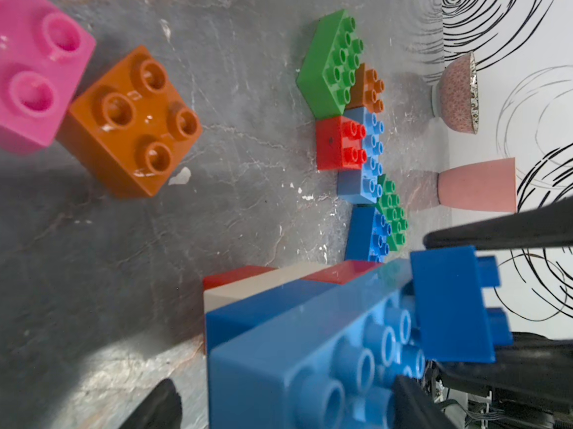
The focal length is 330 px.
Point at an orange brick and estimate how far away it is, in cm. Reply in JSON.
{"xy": [132, 129], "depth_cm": 9.6}
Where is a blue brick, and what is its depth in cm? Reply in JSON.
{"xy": [300, 407], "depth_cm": 5.9}
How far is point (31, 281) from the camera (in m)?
0.091
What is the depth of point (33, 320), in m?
0.091
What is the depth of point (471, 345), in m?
0.097
